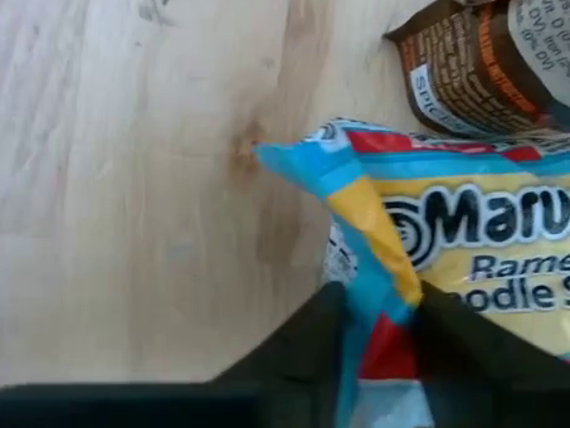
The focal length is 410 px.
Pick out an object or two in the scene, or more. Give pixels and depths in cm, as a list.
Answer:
- ramen packet (520,243): 9.2 cm

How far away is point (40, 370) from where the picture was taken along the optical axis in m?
0.094

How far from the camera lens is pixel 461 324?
0.239ft

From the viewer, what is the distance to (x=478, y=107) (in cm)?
10.1

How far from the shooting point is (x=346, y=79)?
0.113m

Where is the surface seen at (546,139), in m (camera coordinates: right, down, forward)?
(0.068, -0.020, 0.098)

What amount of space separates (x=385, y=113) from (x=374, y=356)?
6.9 cm

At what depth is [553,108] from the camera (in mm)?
88

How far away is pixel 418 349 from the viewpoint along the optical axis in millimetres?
90

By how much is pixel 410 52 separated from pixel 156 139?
7.3 cm

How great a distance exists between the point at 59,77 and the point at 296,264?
0.069 metres

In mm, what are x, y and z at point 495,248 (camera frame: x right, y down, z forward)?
(50, 8, 91)

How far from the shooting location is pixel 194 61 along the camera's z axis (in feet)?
0.330

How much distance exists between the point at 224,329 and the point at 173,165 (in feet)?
0.140

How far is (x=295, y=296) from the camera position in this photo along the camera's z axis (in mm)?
112

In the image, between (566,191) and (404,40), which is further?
(404,40)
